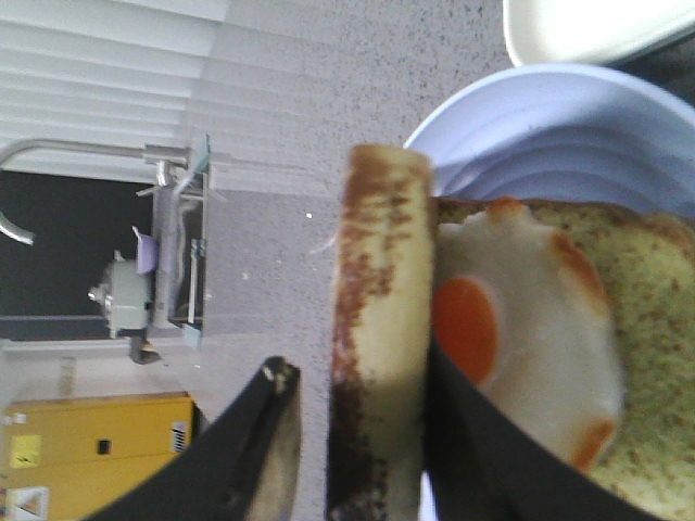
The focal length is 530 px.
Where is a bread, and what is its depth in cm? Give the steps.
Pixel: (382, 279)
Edge pixels: (334, 331), (428, 336)
Span in the image = sqrt((428 - 334)^2 + (336 - 331)^2) = 94 px
True span: about 1.8 cm
Distance = focal length * true span / span in the image = 530 * 1.8 / 94 = 10.1 cm
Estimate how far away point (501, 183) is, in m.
0.226
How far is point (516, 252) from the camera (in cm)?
16.9
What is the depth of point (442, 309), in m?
0.196
